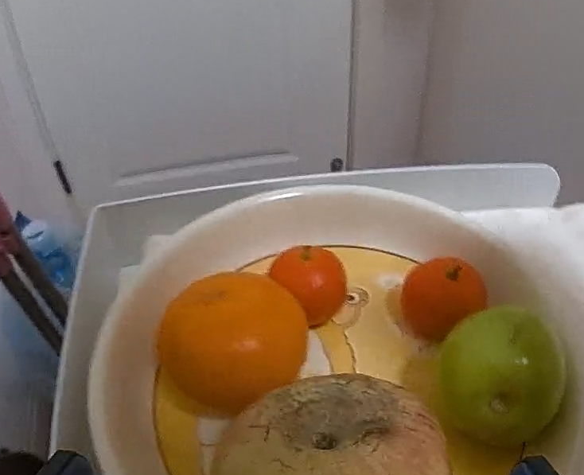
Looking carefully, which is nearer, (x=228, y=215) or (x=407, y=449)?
(x=407, y=449)

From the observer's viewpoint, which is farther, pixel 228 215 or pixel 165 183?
pixel 165 183

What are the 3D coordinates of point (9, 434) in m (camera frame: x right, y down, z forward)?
(-0.563, 0.363, 0.792)

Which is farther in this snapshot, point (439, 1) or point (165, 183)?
point (165, 183)

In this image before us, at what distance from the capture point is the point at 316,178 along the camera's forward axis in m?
0.25

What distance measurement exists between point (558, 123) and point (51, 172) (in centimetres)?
113.0

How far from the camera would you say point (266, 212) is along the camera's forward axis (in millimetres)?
242

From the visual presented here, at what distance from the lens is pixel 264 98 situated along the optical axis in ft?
3.75

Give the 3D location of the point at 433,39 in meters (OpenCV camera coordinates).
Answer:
(0.325, -0.479, 1.064)

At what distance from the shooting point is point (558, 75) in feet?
2.07

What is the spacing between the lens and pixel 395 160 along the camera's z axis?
1328mm

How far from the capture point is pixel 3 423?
2.556 ft

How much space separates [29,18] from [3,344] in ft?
2.27

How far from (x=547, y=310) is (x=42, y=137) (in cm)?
118.6

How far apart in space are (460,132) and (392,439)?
3.306 ft

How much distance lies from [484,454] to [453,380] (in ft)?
0.14

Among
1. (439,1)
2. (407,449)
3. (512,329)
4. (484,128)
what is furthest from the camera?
(439,1)

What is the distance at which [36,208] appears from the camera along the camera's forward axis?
112.5cm

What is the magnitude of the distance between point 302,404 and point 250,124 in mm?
1117

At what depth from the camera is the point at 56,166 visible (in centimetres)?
116.0

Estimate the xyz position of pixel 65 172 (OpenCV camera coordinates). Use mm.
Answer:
(-585, -187, 1177)

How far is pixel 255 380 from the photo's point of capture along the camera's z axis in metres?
0.16

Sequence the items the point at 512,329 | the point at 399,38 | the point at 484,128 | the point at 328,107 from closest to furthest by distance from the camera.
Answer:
the point at 512,329 < the point at 484,128 < the point at 399,38 < the point at 328,107
